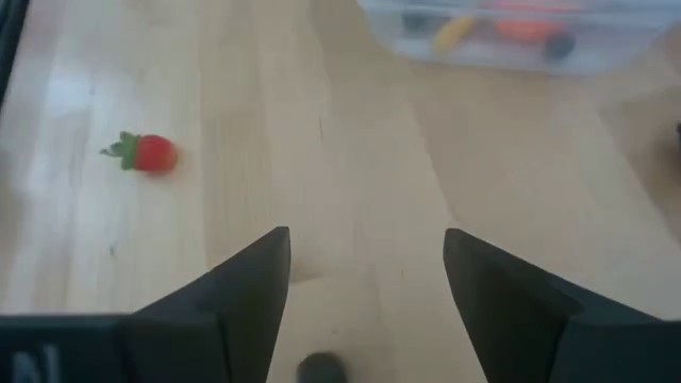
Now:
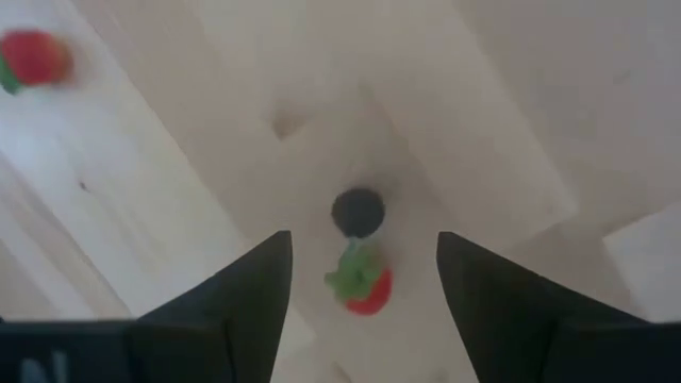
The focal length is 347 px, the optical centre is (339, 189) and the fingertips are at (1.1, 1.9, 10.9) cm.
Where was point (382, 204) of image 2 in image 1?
[345, 376]
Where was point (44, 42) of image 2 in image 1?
[167, 148]
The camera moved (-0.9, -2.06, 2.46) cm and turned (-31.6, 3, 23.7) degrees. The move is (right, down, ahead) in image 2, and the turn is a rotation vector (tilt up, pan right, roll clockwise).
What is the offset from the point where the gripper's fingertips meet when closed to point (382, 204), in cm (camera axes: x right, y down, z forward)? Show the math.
Same point in image 1: (345, 376)
Lens distortion: small
Corrected for the turn = (345, 376) rotated by (31.6, -3, -23.7) degrees = (356, 162)
Shift in y = 162 - 204 = -42 px
Pixels from centre = 162 - 189 = -27 px
Depth = (focal length × move down - pixels from centre × move ahead) / shift = (347 × (-2.06) - (-27) × 2.46) / (-42) = (-714.82 - (-66.42)) / (-42) = -648.4 / (-42) = 15.4 cm
Right of the camera = (x - centre x) × depth / focal length = (382 - 339) × 15.4 / 347 = 1.9 cm
Down from the camera = (y - centre y) × depth / focal length = (204 - 189) × 15.4 / 347 = 0.7 cm
Offset = (right, down, depth) - fingertips = (1.9, 0.7, 15.4) - (1.1, 1.9, 10.9) = (0.8, -1.2, 4.5) cm
Between the fingers? no
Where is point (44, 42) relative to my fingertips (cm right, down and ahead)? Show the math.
Same point in image 1: (167, 148)
Lens distortion: small, but there's too little parallax to triangulate reliably
Depth by eye ≈ 18.1 cm
Right of the camera ≈ -15.6 cm
Down from the camera ≈ -7.8 cm
Offset = (right, down, depth) - fingertips = (-15.6, -7.8, 18.1) - (1.1, 1.9, 10.9) = (-16.7, -9.7, 7.2) cm
Between the fingers? no
